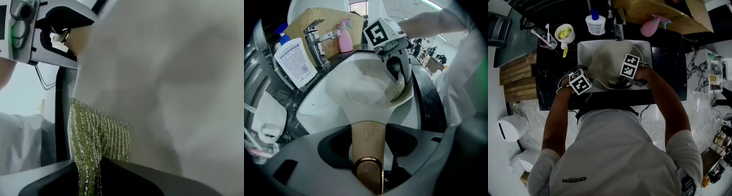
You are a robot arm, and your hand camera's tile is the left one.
Between the spot at (x=21, y=85) and the spot at (x=98, y=0), the one more in the foreground is the spot at (x=98, y=0).
From the viewpoint of this photo, the spot at (x=147, y=152) is 141 millimeters away.
The spot at (x=20, y=160) has a depth from the camera of 127 millimeters.
The distance of the spot at (x=98, y=0) from the spot at (x=21, y=85) is about 2444 millimeters.
In this photo, of the spot at (x=33, y=163) and the spot at (x=46, y=134), the one closer to the camera is the spot at (x=33, y=163).
